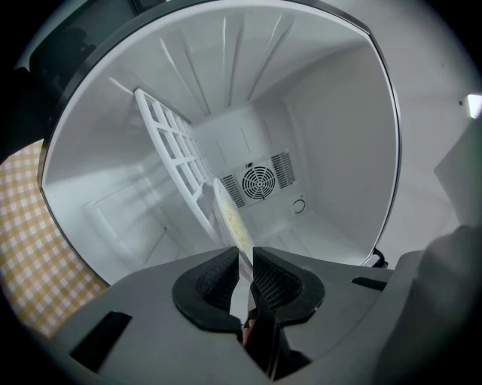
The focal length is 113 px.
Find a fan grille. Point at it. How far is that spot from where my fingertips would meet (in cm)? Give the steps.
Where the fingertips would meet: at (251, 244), depth ≈ 11.0 cm
Fan grille: at (257, 180), depth ≈ 26.1 cm
Ahead = object depth - fingertip depth = 26.1 - 11.0 = 15.1 cm
Right of the fingertips ≈ 2.6 cm
Down from the fingertips ≈ -7.9 cm
Distance = √(ahead² + right² + down²) = √(15.1² + 2.6² + (-7.9)²) = 17.2 cm
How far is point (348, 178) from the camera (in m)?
0.157
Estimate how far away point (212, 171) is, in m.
0.243
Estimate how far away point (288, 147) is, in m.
0.252
